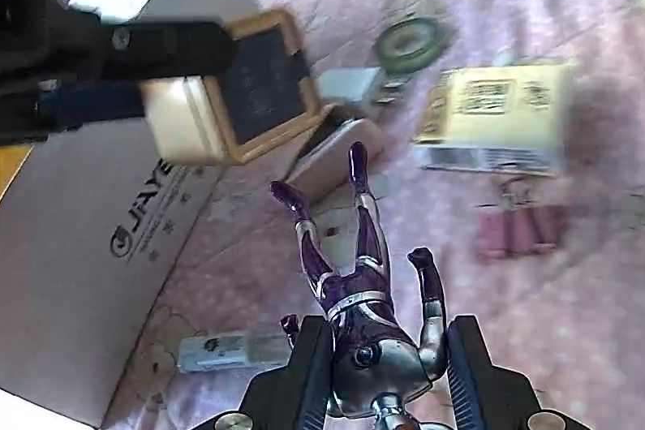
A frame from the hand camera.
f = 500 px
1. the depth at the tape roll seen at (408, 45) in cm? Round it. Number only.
32
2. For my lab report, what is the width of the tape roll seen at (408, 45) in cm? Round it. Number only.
5
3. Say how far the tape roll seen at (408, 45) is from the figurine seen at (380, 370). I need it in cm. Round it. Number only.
25
